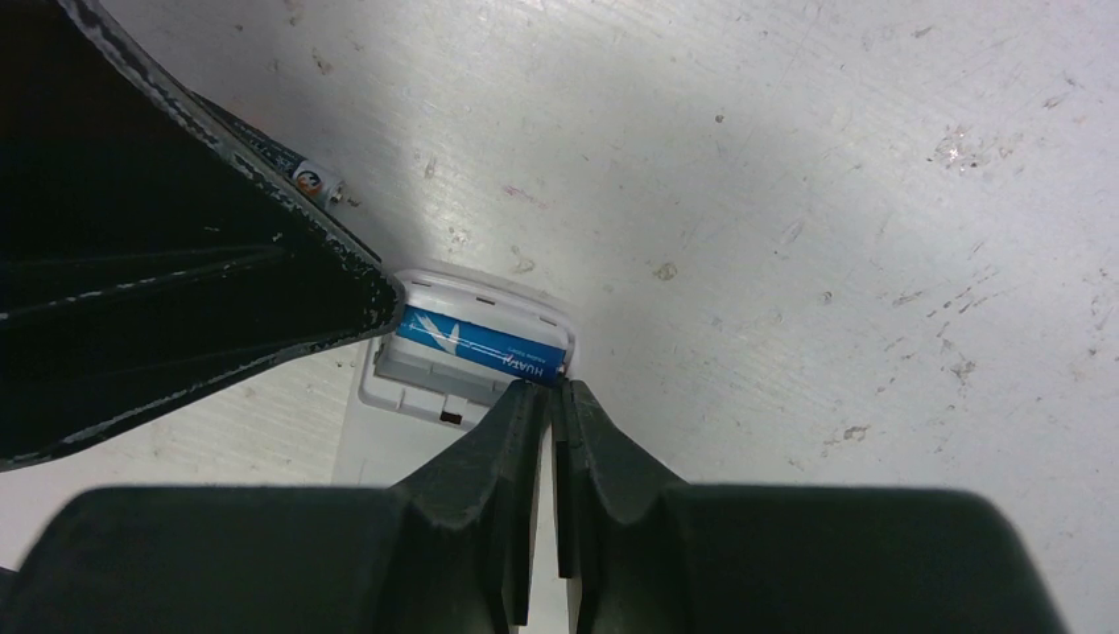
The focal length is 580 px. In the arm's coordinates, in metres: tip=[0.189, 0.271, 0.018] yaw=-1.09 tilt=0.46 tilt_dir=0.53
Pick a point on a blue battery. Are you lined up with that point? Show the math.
Blue battery: at (523, 357)
Where the gripper would land: (545, 365)
Gap right in the picture ≈ -0.005 m
Gap up in the picture ≈ 0.010 m
Picture right, in the arm's axes = (cos(yaw), sin(yaw)) = (cos(-1.09), sin(-1.09)) = (0.462, -0.887)
Picture up, in the arm's axes = (-sin(yaw), cos(yaw)) = (0.887, 0.462)
Move = gap right × picture right + gap up × picture up = -0.005 × (0.462, -0.887) + 0.010 × (0.887, 0.462) = (0.007, 0.009) m
Goal = tip + move = (0.189, 0.271) + (0.007, 0.009) = (0.196, 0.280) m
Distance to move = √(0.007² + 0.009²) = 0.011 m
Lined up (within 0.02 m)? 0.011 < 0.02, so yes
